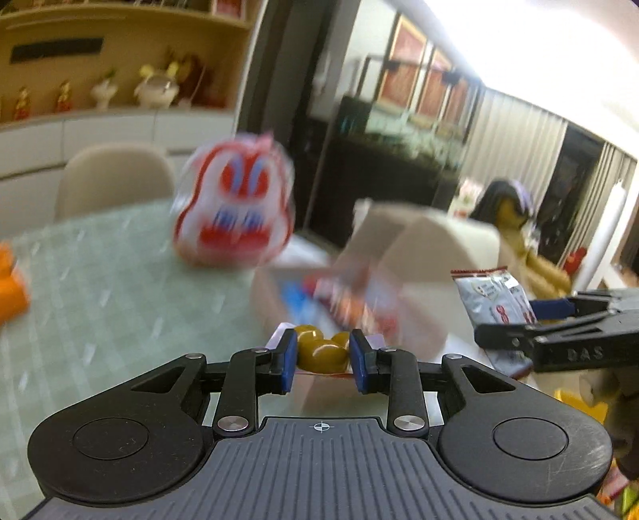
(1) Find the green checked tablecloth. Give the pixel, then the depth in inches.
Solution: column 100, row 300, 13 inches
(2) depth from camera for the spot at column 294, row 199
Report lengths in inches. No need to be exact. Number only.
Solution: 95
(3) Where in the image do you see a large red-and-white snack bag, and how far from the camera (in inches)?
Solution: column 236, row 208, 17 inches
